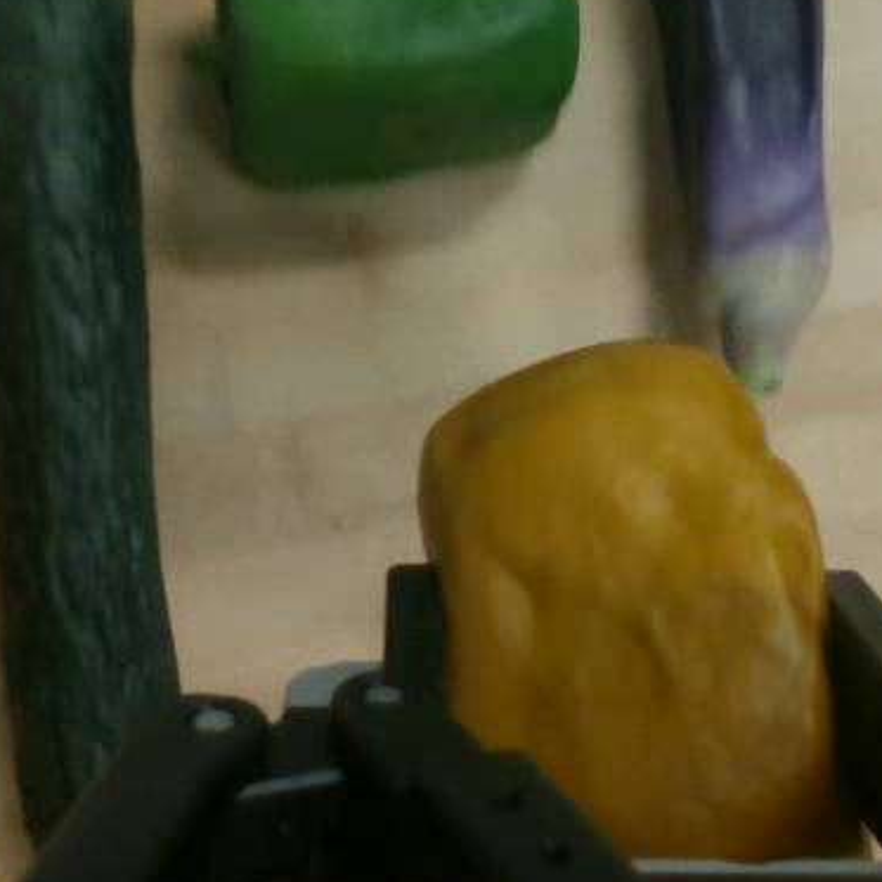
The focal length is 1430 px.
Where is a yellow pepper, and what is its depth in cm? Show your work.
Pixel: (618, 535)
Edge pixels: (449, 641), (825, 583)
Size in the image = √((825 − 449)² + (641 − 583)²) = 380 px
Physical size ≈ 4.2 cm
Depth = focal length × physical size / size in the image = 1430 × 4.2 / 380 = 15.8 cm
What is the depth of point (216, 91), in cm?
33.7
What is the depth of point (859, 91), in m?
0.339
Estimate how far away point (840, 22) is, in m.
0.344
